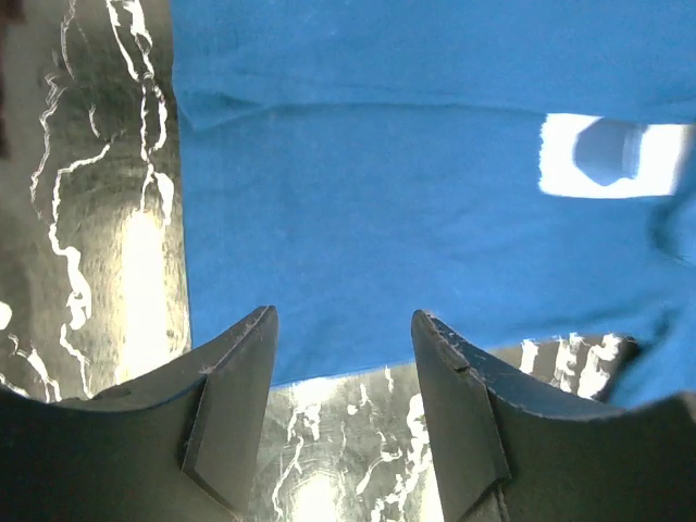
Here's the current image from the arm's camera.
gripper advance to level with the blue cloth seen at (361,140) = 170 mm.
